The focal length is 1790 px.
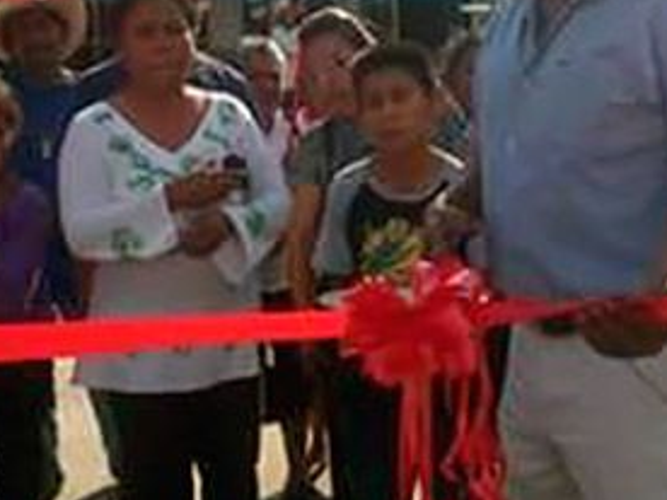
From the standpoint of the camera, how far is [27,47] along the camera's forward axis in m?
5.87

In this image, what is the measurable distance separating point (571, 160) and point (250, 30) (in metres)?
18.2

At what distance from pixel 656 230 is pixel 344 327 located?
61 cm

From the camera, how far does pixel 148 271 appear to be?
4592mm

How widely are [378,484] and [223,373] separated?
494 millimetres

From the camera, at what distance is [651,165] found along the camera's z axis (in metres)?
3.05

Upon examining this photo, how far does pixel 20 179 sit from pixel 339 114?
3.10 ft

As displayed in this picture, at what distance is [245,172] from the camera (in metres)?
4.64

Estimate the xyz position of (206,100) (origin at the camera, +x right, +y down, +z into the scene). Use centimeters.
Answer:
(-33, -39, 473)

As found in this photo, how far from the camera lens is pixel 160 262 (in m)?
4.58

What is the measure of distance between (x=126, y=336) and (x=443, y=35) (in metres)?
16.8

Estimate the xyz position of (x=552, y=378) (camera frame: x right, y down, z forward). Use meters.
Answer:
(0.39, 0.23, 3.15)

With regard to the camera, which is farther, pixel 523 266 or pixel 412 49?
pixel 412 49

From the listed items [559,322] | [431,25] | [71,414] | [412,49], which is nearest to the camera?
[559,322]

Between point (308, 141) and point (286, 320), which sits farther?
point (308, 141)

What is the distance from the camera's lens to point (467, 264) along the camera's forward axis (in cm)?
347

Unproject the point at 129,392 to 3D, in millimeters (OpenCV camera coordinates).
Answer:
(-523, 366, 4607)

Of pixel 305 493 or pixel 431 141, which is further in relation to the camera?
pixel 305 493

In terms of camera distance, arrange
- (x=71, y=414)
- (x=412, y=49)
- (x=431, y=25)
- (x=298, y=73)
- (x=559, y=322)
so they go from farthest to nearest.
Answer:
(x=431, y=25) → (x=71, y=414) → (x=298, y=73) → (x=412, y=49) → (x=559, y=322)

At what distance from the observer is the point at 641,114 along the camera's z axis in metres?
3.01

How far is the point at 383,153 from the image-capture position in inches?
179

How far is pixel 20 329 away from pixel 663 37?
1.43 m

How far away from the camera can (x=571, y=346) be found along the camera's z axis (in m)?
3.12
